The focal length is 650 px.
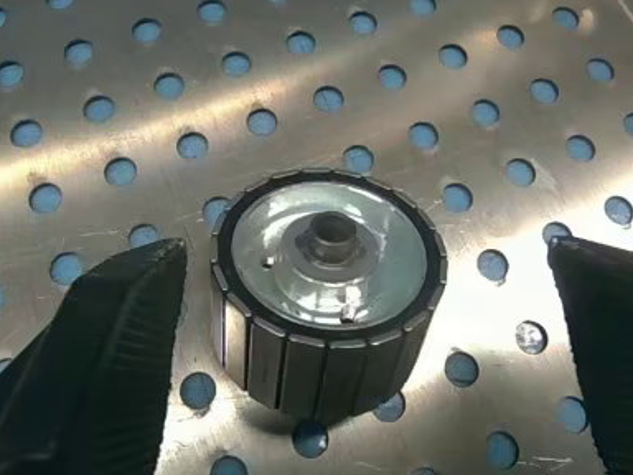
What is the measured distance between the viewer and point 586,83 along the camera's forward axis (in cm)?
17.8

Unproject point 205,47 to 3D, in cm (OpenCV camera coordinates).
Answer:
(-3.0, -5.2, 17.2)

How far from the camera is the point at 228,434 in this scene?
13.7cm

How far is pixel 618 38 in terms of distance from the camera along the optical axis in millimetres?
183

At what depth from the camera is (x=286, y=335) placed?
0.11 metres

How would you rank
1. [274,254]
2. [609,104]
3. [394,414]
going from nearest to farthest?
1. [274,254]
2. [394,414]
3. [609,104]

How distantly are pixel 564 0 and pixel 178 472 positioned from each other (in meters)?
0.16

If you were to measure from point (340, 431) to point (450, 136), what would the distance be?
0.08m

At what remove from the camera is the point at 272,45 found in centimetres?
17.5

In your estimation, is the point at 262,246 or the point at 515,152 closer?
the point at 262,246

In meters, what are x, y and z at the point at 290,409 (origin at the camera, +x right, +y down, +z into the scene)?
(-0.005, 0.030, 0.118)

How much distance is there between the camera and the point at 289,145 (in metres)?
0.17

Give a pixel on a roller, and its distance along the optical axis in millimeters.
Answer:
(330,292), 112 millimeters

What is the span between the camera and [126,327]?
0.245 feet

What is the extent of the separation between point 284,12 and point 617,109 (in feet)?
0.31

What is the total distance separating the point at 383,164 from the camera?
0.17 m

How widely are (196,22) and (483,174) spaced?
0.287ft

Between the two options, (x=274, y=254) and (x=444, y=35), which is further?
(x=444, y=35)
